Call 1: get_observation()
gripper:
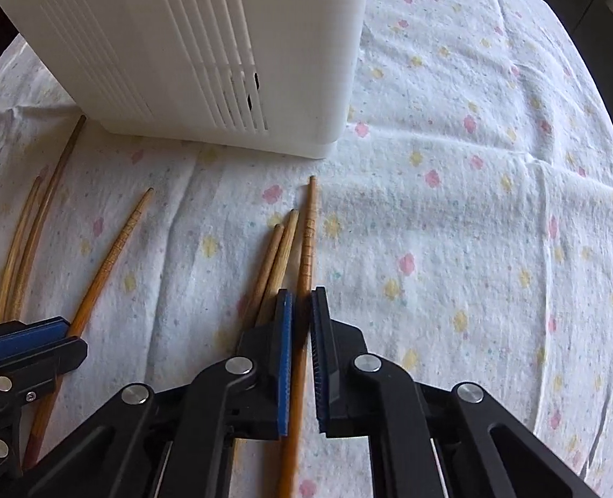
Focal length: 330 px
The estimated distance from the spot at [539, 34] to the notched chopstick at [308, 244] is 27.3 centimetres.
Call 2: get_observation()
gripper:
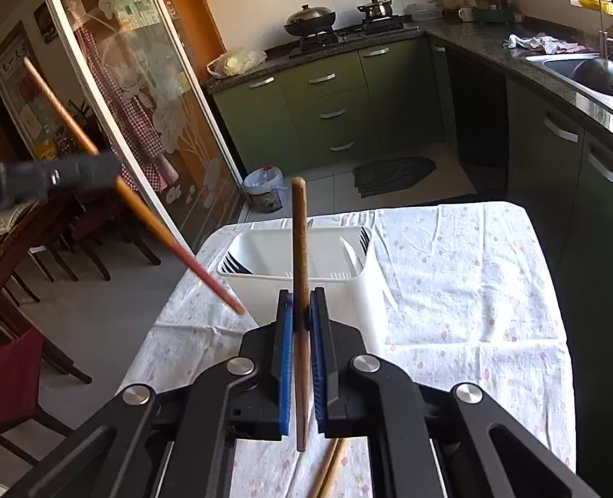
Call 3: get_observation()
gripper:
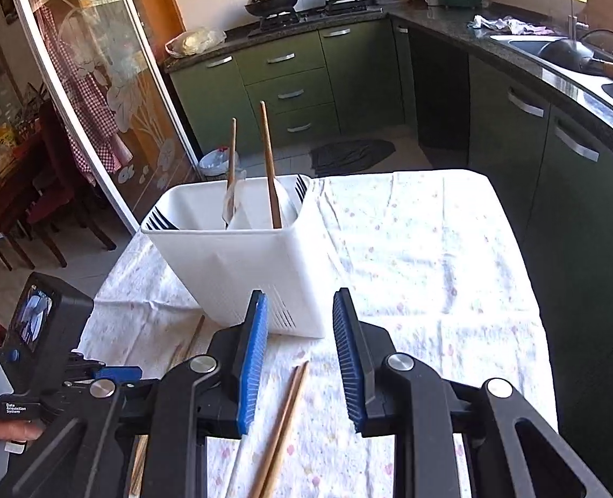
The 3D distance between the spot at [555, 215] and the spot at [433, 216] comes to 41.3 centimetres.
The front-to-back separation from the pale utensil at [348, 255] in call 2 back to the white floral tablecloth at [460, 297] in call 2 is 8.4 centimetres.
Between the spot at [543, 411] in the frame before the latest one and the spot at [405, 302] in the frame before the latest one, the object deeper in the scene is the spot at [405, 302] in the frame before the latest one.
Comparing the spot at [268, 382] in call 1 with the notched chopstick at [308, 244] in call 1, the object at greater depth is the notched chopstick at [308, 244] in call 1.
